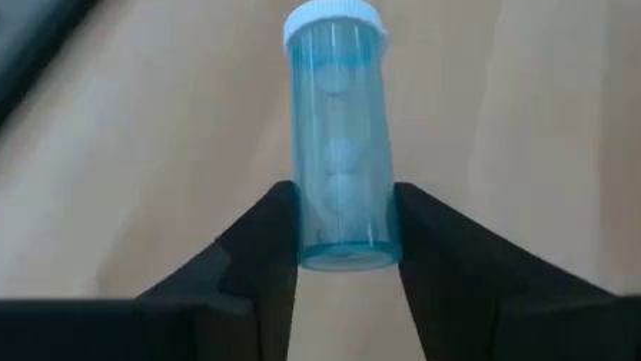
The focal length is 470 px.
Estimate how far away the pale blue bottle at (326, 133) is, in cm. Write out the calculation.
Real span: about 2.1 cm
Edge pixels: (292, 136), (386, 130)
Apparent span = sqrt((386 - 292)^2 + (136 - 130)^2) = 94 px
Depth = focal length * real span / apparent span = 470 * 2.1 / 94 = 10.5 cm
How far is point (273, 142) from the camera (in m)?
0.223
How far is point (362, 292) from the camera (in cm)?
17.3
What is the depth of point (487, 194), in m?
0.183
